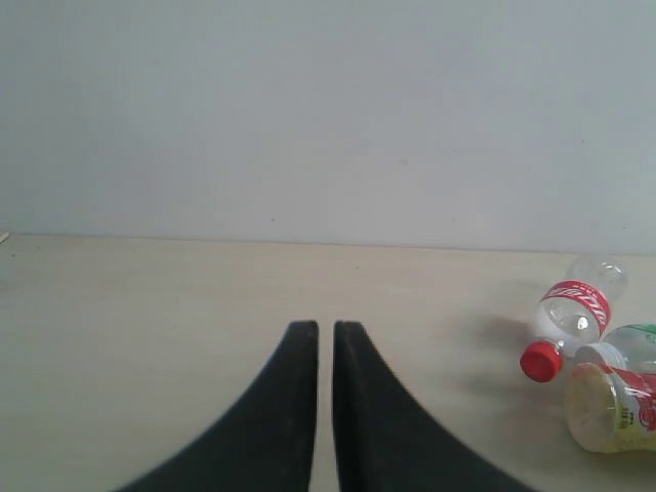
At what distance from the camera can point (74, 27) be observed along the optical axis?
22.25 inches

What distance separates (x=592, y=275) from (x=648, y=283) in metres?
0.182

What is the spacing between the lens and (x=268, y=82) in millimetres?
596

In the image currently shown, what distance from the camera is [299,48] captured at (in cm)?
57.7

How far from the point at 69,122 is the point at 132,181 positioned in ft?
0.328

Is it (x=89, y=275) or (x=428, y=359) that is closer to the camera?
(x=428, y=359)

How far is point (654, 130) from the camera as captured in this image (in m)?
0.631

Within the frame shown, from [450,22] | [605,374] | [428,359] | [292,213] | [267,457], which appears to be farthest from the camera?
[292,213]

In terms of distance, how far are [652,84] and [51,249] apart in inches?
30.27

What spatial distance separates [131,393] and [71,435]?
5.5 centimetres

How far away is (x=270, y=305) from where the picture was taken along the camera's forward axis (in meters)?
0.558

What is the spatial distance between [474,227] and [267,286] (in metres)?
0.300

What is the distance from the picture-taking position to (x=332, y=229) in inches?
27.39

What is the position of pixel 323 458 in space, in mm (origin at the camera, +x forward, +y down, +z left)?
(375, 174, 2)

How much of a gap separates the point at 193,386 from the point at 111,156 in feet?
1.120

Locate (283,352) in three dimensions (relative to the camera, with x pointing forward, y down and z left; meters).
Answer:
(0.098, 0.025, 0.008)

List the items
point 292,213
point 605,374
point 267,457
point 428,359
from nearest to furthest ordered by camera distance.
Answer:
point 267,457 → point 605,374 → point 428,359 → point 292,213

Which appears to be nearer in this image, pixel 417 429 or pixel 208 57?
pixel 417 429

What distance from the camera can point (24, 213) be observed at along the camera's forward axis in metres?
0.679

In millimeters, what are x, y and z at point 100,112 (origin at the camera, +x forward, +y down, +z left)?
(612, -134, 271)

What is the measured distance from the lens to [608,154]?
2.120 feet

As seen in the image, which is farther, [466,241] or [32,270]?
[466,241]

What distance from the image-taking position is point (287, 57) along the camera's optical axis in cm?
58.2
